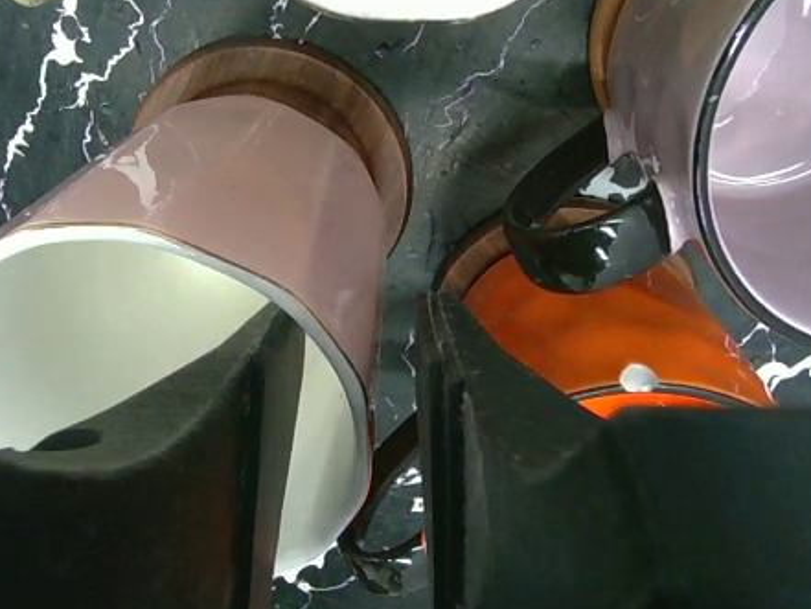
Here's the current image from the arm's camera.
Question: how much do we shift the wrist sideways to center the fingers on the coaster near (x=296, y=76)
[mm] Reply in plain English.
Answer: Approximately 20 millimeters to the left.

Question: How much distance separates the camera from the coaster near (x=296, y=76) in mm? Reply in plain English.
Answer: Close to 210 millimeters.

